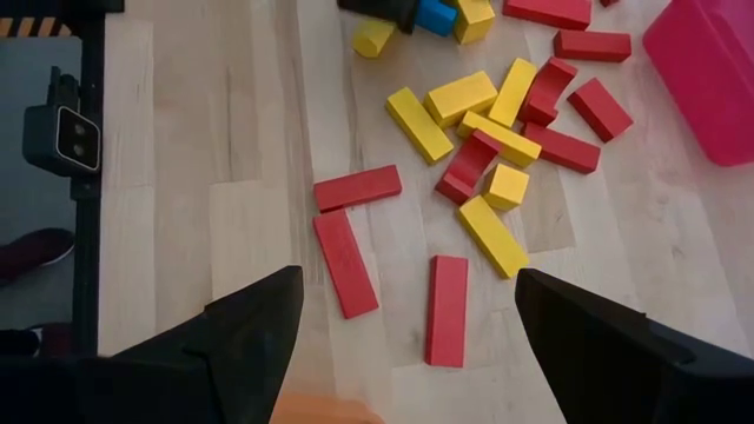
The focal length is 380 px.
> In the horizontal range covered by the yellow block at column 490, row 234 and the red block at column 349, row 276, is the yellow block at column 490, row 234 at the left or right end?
right
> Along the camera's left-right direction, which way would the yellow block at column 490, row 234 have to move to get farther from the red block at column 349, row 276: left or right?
right
